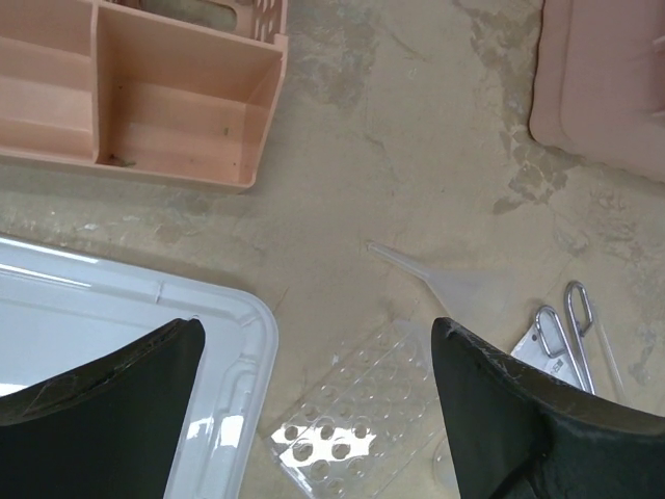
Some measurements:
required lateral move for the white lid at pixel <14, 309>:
Left.
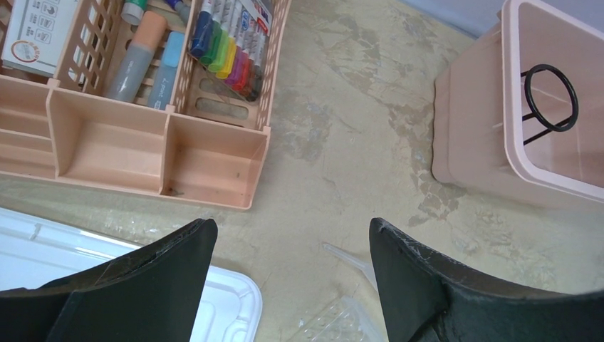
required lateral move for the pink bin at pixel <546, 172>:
Right.
